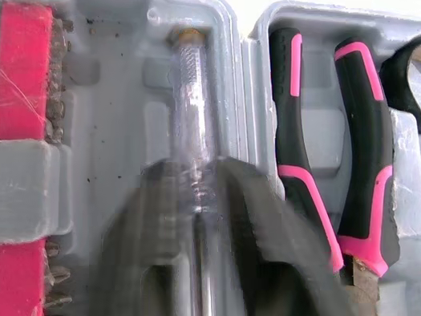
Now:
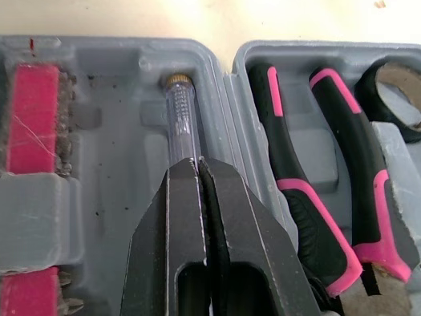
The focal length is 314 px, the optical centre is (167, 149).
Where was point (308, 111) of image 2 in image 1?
[326, 90]
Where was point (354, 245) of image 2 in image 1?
[339, 235]
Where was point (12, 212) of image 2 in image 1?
out of view
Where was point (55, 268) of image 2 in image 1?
[43, 240]
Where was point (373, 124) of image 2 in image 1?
[391, 113]
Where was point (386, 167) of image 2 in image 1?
[392, 161]
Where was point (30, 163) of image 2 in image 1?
[18, 127]
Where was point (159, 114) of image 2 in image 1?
[163, 76]
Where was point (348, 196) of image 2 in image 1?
[346, 186]
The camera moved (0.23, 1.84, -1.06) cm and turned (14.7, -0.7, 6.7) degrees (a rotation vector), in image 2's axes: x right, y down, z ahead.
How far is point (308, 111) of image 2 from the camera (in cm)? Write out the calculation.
Same point in image 1: (326, 90)
Lens distortion: small
Corrected for the turn = (326, 90) rotated by (-14.7, 0.7, -6.7) degrees = (324, 153)
Shift in y = 153 - 111 = 42 px
Pixels from centre = 153 - 149 = 4 px
Depth = (focal length * move down - pixels from centre * move ahead) / shift = (314 * 1.84 - 4 * (-1.06)) / 42 = (577.76 - (-4.24)) / 42 = 582 / 42 = 13.9 cm
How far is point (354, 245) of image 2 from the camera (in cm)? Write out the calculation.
Same point in image 1: (339, 235)
Lens distortion: small
Corrected for the turn = (339, 235) rotated by (-14.7, 0.7, -6.7) degrees = (377, 307)
Shift in y = 307 - 245 = 62 px
Pixels from centre = 307 - 149 = 158 px
Depth = (focal length * move down - pixels from centre * move ahead) / shift = (314 * 1.84 - 158 * (-1.06)) / 62 = (577.76 - (-167.48)) / 62 = 745.24 / 62 = 12.0 cm
